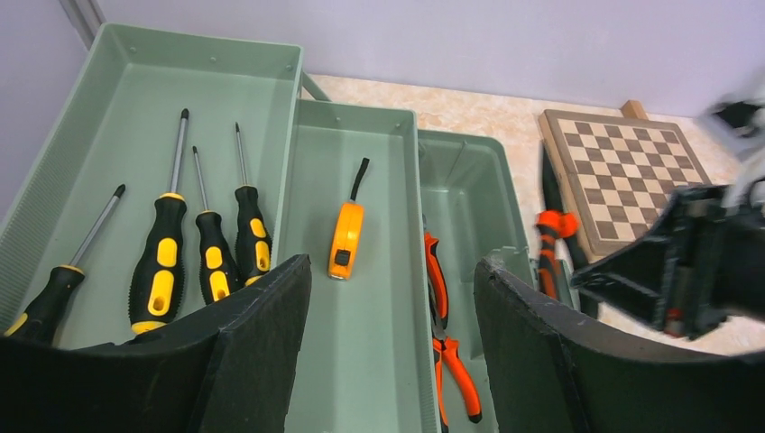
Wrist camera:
Should the end effector go left or right so it's aligned with the tape measure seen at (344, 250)? -> Hmm, left.
Compared with the jaws, is the screwdriver seen at (35, 327) on the left or the right? -> The answer is left.
Distance from the jaw tips to the tape measure along the approach axis? -> 4.2 in or so.
How much reach is still needed along the approach axis to get level with the screwdriver seen at (35, 327)? -> Close to 0.6 in.
